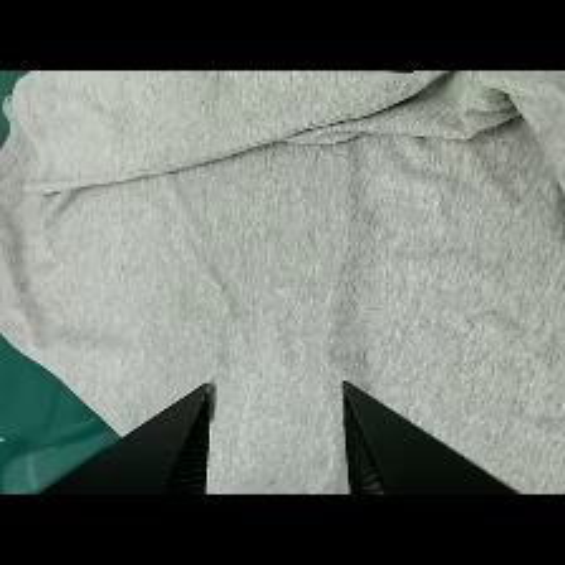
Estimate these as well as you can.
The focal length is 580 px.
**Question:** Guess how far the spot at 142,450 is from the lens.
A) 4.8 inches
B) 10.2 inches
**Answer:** A) 4.8 inches

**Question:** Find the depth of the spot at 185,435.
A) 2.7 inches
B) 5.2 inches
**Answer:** B) 5.2 inches

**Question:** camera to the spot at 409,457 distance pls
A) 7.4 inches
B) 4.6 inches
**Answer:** B) 4.6 inches

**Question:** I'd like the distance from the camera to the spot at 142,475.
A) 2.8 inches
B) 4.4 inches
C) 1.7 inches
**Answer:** B) 4.4 inches

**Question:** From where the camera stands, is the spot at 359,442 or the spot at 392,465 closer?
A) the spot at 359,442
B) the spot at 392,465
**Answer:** B) the spot at 392,465

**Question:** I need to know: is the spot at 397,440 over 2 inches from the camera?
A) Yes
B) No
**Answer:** A) Yes

